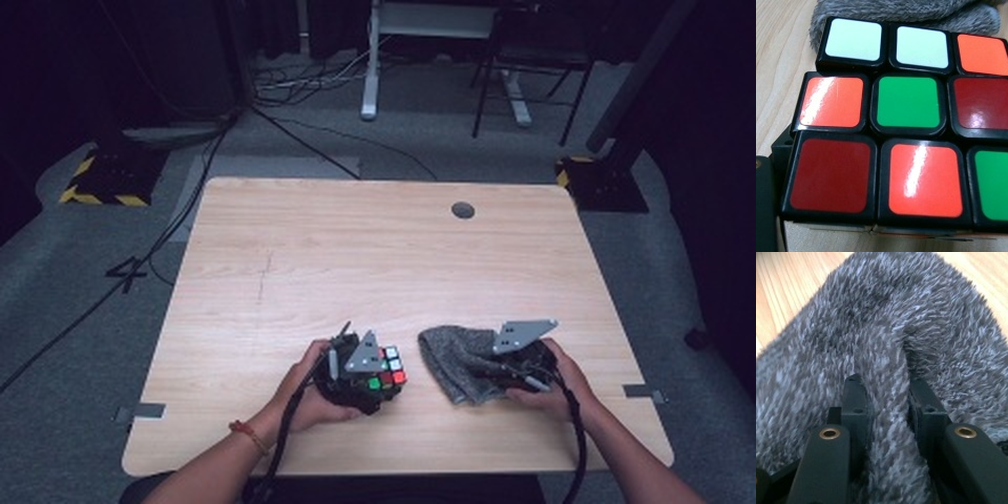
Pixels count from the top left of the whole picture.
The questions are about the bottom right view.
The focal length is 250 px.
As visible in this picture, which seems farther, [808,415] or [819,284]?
[819,284]

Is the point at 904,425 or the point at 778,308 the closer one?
the point at 904,425

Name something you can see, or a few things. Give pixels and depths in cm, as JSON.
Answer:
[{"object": "cloth", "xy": [895, 311], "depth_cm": 9.0}]

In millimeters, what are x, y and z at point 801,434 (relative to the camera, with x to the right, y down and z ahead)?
(-27, 19, 82)

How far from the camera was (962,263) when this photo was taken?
15.8cm

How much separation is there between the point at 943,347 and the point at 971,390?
2.1 cm

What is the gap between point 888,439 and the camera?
0.246 feet

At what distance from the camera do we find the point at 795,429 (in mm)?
81

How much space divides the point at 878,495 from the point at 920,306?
0.214 feet

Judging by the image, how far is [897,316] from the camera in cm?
9.0

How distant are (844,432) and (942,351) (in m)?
0.051

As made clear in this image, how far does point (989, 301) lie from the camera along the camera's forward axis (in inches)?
5.86

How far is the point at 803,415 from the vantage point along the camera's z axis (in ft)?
0.270

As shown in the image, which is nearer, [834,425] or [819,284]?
[834,425]

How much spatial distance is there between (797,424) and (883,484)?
1.33 inches

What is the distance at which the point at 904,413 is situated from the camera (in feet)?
0.263

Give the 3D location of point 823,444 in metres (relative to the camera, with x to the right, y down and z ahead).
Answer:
(-0.015, 0.017, 0.063)

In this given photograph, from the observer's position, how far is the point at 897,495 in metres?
0.070
